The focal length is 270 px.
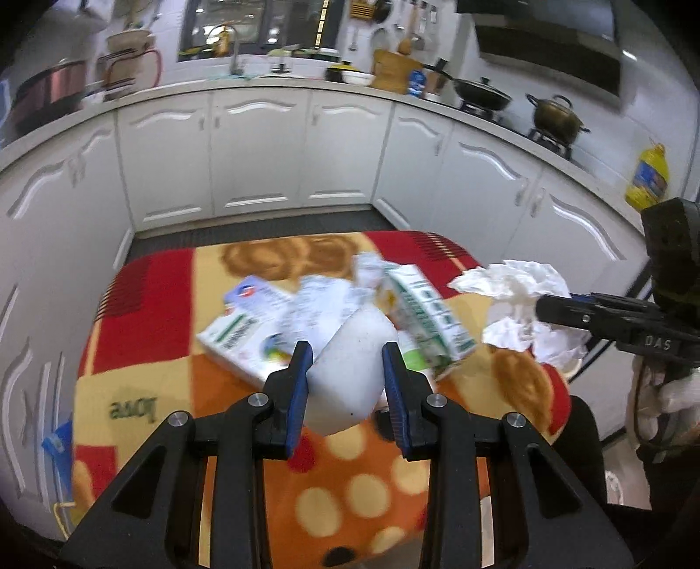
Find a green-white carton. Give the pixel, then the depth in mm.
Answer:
(427, 317), 248 mm

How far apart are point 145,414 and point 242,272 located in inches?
8.05

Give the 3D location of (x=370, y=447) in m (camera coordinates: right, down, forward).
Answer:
(0.020, 0.132, 0.192)

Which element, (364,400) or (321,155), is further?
(321,155)

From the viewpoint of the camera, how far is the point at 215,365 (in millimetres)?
224

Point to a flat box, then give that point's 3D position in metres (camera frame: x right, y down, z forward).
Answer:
[239, 342], at (-0.093, 0.048, 0.217)

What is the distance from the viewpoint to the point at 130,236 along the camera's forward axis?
98.1cm

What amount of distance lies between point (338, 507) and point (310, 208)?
1.46 metres

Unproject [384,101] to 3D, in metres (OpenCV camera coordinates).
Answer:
(0.198, -0.964, 1.159)

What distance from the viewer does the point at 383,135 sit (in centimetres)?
130.1

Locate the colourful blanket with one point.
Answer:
[153,372]

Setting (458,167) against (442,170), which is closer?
(458,167)

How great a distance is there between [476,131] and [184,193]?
4.301 feet

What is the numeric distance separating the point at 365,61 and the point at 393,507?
2.04 meters

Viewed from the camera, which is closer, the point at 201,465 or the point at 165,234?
the point at 201,465

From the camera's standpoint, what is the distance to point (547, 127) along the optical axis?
0.69 metres

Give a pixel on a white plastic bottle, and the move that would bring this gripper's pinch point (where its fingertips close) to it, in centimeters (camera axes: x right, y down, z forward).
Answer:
[350,377], offset (0.2, 0.1, -2.9)

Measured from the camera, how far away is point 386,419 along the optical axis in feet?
0.70

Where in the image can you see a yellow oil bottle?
(648,180)

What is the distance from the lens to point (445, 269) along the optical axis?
394 mm

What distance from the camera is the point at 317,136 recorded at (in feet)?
3.85

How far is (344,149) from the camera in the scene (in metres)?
1.28
